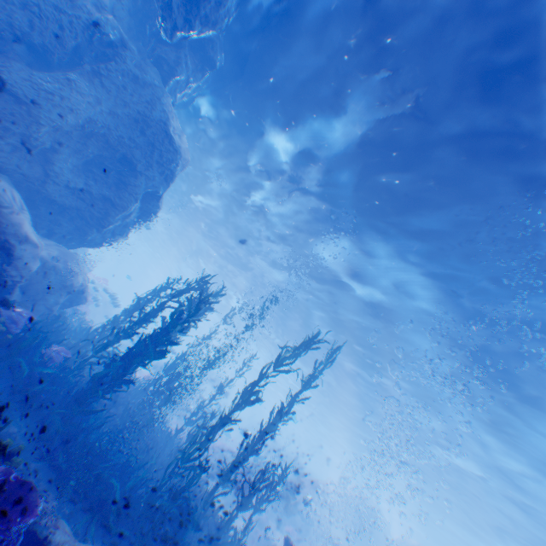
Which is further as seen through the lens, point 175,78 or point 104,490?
point 175,78

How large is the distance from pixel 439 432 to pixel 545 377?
10.4m

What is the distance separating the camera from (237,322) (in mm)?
38906

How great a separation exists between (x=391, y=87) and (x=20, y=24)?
1120cm

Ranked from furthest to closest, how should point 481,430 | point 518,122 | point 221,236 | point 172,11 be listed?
point 221,236
point 481,430
point 172,11
point 518,122

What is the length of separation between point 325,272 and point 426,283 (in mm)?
5781

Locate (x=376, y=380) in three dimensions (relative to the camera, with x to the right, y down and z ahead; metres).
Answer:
(7.56, 7.81, 19.92)

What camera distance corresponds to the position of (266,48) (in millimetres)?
10180

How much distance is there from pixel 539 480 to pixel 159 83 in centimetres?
2596

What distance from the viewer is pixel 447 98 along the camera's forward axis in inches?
290

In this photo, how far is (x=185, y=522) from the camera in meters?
8.92

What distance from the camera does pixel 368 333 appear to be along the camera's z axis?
16969mm

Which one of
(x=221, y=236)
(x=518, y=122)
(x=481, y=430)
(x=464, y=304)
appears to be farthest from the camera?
(x=221, y=236)

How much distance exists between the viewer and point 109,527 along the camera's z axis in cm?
670

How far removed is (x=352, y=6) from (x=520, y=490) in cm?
2466

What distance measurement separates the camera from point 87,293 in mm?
12672

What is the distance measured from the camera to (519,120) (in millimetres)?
6652

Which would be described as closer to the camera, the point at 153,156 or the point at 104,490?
the point at 104,490

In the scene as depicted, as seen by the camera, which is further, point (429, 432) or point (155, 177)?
point (429, 432)

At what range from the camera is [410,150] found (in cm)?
881

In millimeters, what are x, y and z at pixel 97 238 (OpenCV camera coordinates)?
(-7962, -1569, 12398)

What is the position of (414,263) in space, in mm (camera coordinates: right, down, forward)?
(5883, -409, 11375)

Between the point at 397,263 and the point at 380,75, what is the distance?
7047 millimetres
